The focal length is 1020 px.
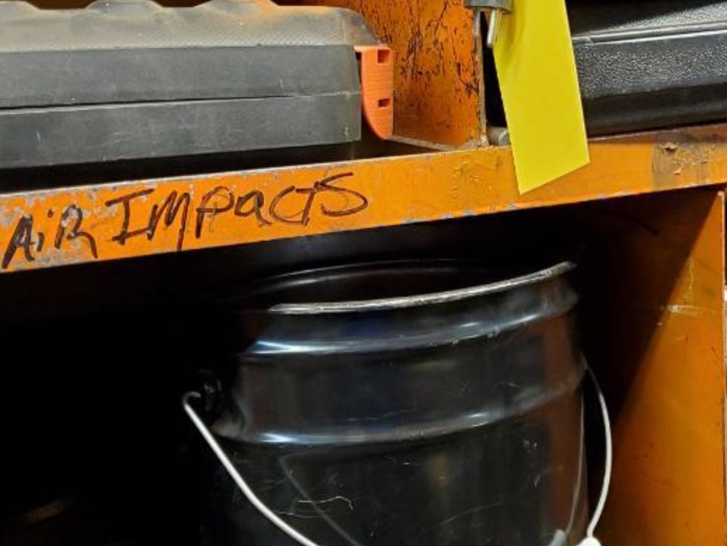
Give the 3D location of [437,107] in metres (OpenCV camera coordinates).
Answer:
(0.06, -0.12, 0.76)

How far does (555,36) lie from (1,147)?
338mm

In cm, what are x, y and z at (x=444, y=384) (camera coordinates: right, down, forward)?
(6, 8, 71)

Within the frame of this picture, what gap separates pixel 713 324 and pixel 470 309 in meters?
0.22

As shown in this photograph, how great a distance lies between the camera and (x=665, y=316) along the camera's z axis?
842 mm

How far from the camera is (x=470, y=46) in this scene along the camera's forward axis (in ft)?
2.31

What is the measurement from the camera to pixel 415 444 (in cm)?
71

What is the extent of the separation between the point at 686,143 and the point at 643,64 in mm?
79

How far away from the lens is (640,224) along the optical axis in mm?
857

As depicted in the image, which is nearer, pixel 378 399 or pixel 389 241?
pixel 378 399

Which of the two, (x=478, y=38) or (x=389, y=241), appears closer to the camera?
(x=478, y=38)

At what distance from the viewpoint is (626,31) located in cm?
68

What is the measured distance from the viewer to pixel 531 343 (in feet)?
2.41

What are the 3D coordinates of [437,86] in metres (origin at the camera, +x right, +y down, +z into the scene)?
(0.06, -0.14, 0.76)

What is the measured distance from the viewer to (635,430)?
907 millimetres

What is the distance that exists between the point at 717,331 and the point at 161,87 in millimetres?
455

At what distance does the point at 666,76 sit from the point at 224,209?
312mm

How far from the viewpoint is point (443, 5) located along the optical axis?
739 millimetres

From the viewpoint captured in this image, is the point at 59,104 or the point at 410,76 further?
the point at 410,76

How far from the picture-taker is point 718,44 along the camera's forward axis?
2.26 feet

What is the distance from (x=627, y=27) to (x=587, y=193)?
12 centimetres
